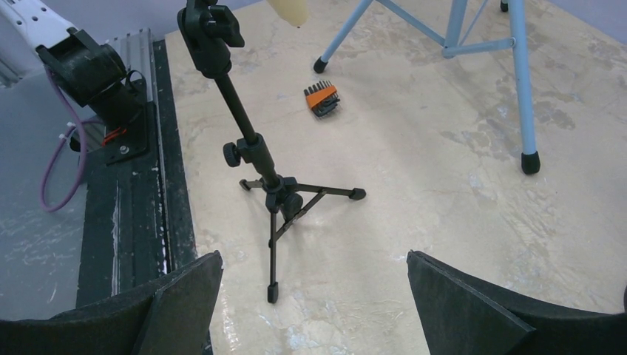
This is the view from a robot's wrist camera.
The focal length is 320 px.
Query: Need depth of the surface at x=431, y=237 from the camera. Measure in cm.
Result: 37.0 centimetres.
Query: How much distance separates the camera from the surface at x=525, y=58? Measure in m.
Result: 0.346 metres.
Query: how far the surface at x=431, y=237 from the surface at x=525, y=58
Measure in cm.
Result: 22.2 centimetres.
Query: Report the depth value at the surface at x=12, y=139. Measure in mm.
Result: 575 millimetres.
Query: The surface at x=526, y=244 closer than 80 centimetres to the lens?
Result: Yes.
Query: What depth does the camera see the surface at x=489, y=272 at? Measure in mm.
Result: 339 millimetres.
